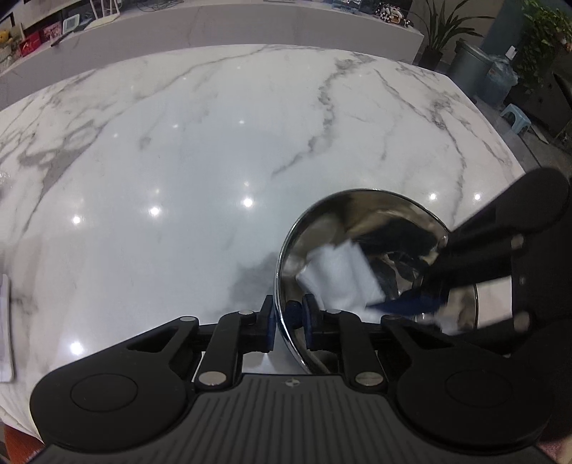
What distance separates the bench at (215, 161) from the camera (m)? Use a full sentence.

The camera is separated from the bench at (215, 161) by 0.252 metres.

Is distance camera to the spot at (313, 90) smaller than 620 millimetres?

yes

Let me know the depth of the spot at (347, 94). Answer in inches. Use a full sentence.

Looking through the camera, the spot at (347, 94) is about 13.9 inches away.

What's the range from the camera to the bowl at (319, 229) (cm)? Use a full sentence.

The distance from the camera to the bowl at (319, 229) is 17.1 centimetres.

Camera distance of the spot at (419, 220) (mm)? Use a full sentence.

The camera is separated from the spot at (419, 220) by 174 millimetres.

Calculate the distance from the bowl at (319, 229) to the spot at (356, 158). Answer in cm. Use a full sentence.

distance from the bowl at (319, 229) to the spot at (356, 158) is roughly 15.1 centimetres

